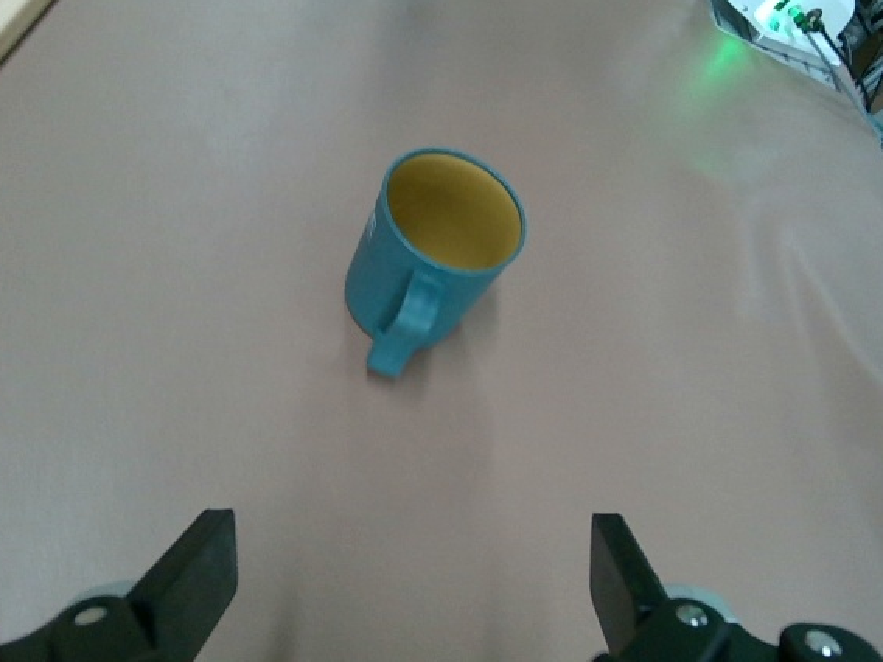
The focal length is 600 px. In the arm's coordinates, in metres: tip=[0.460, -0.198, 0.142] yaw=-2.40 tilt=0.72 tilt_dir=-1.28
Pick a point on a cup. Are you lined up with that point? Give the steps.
Cup: pixel (443, 230)
Where the gripper would land if it went straight down: (322, 582)
Gap right in the image ≈ 0.047 m
Gap up in the image ≈ 0.192 m
Image right, in the arm's axes = (cos(yaw), sin(yaw)) = (cos(-2.40), sin(-2.40)) = (-0.737, -0.675)
Image up, in the arm's axes = (-sin(yaw), cos(yaw)) = (0.675, -0.737)
Move = gap right × image right + gap up × image up = 0.047 × (-0.737, -0.675) + 0.192 × (0.675, -0.737) = (0.095, -0.173) m
Goal = tip + move = (0.460, -0.198) + (0.095, -0.173) = (0.555, -0.371) m
Distance to move = √(0.095² + (-0.173)²) = 0.197 m
Lined up (within 0.02 m)? 0.197 ≥ 0.02, so no
